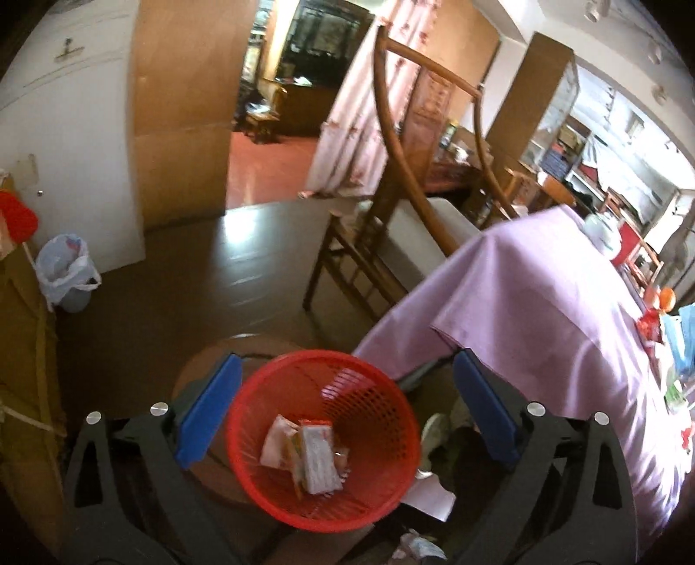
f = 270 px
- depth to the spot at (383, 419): 30.9cm
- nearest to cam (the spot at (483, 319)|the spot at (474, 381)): the spot at (474, 381)
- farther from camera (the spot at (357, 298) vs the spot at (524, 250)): the spot at (357, 298)
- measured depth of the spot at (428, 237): 71.1cm
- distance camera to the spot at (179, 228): 115.3cm
